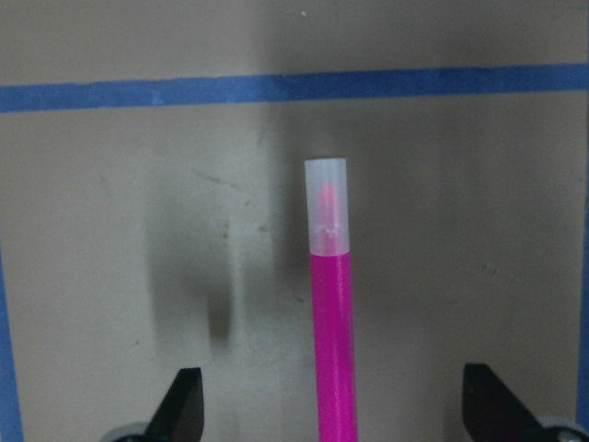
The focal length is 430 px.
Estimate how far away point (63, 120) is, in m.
0.157
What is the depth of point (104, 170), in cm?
16.0
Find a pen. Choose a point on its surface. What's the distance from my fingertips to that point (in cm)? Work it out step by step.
Where the fingertips would meet: pixel (329, 375), depth: about 16.0 cm
Pen: pixel (326, 172), depth: about 15.6 cm
Forward = object depth - fingertip depth = 15.6 - 16.0 = -0.4 cm
Right of the fingertips: about -0.2 cm
Down from the fingertips: about -7.6 cm
Total distance = sqrt(forward^2 + right^2 + down^2) = sqrt((-0.4)^2 + (-0.2)^2 + (-7.6)^2) = 7.6 cm
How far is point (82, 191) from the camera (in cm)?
16.0
